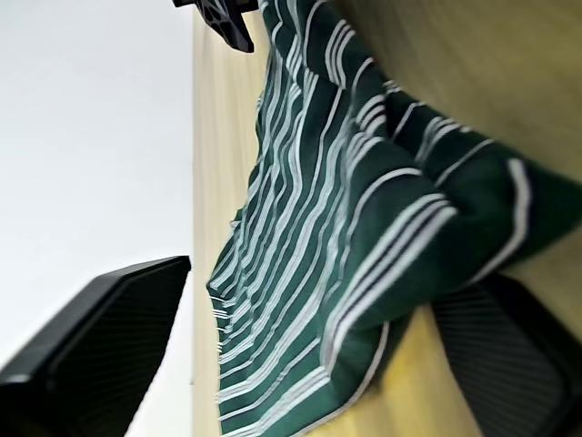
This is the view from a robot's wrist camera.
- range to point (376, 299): 8.1 cm
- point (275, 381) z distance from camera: 17.4 cm
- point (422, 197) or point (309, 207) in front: Point (422, 197)
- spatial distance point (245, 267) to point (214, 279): 8.4 cm
